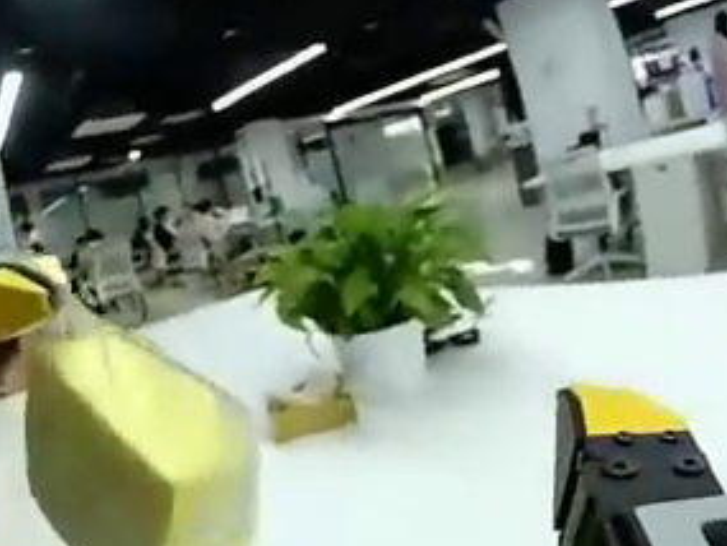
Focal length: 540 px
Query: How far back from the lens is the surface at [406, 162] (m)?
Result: 5.55
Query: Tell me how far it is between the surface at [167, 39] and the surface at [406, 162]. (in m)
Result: 2.72
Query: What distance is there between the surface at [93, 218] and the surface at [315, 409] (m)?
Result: 5.38
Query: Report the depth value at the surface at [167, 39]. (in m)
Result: 4.09
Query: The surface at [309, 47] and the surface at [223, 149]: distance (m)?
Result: 1.46
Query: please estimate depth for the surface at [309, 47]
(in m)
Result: 5.00
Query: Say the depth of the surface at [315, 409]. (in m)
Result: 0.78
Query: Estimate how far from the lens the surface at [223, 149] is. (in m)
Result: 5.53
